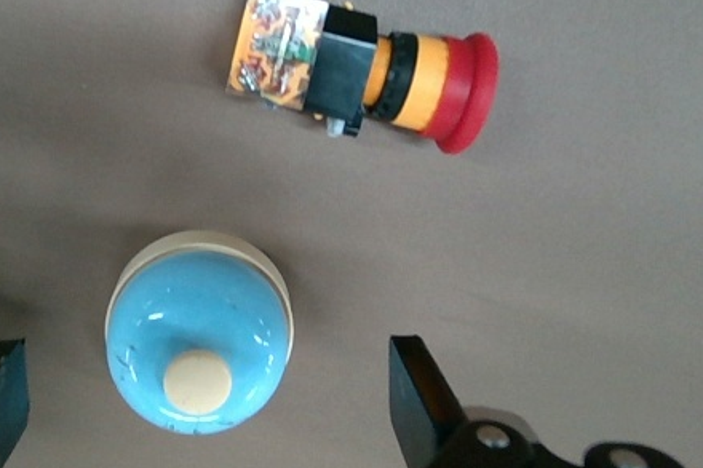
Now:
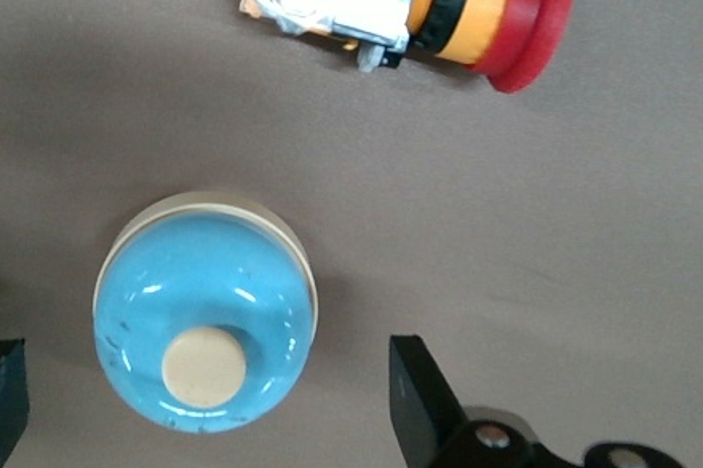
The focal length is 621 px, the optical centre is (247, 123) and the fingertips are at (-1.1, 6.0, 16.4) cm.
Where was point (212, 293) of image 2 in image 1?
[204, 320]
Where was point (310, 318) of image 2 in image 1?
[286, 337]
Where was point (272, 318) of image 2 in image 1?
[253, 340]
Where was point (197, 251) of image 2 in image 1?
[191, 285]
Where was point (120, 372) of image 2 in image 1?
[129, 385]
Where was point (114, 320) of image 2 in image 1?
[123, 342]
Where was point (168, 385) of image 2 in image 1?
[168, 396]
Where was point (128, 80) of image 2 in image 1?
[132, 137]
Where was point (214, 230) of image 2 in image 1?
[206, 267]
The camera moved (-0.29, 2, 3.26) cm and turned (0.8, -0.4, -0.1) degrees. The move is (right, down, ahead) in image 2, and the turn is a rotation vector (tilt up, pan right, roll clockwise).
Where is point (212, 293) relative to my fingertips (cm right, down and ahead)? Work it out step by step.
Same point in image 1: (204, 320)
Lens distortion: small
Without the rotation = (204, 320) rotated by (-0.8, 0.4, 0.1) degrees = (208, 329)
Parallax in y = 329 - 293 = 36 px
Pixels from centre = 329 - 123 = 206 px
Depth = (focal length · move down - pixels from centre · move ahead) / parallax = (621 · 2 - 206 · 3.26) / 36 = (1242 - 671.56) / 36 = 570.44 / 36 = 15.8 cm
Right of the camera = (x - centre x) · depth / focal length = (212 - 247) · 15.8 / 621 = -0.9 cm
Down from the camera = (y - centre y) · depth / focal length = (293 - 123) · 15.8 / 621 = 4.3 cm
Offset = (right, down, depth) - fingertips = (-0.9, 4.3, 15.8) - (-1.1, 6.0, 16.4) = (0.2, -1.7, -0.6) cm
Between the fingers? maybe
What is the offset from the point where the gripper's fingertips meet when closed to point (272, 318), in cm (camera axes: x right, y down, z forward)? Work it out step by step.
Same point in image 1: (253, 340)
Lens distortion: small
Without the rotation = (253, 340) rotated by (-0.8, 0.4, 0.1) degrees = (257, 350)
Parallax in y = 350 - 318 = 32 px
Pixels from centre = 350 - 123 = 227 px
Depth = (focal length · move down - pixels from centre · move ahead) / parallax = (621 · 2 - 227 · 3.26) / 32 = (1242 - 740.02) / 32 = 501.98 / 32 = 15.7 cm
Right of the camera = (x - centre x) · depth / focal length = (272 - 247) · 15.7 / 621 = 0.6 cm
Down from the camera = (y - centre y) · depth / focal length = (318 - 123) · 15.7 / 621 = 4.9 cm
Offset = (right, down, depth) - fingertips = (0.6, 4.9, 15.7) - (-1.1, 6.0, 16.4) = (1.7, -1.1, -0.7) cm
Between the fingers? maybe
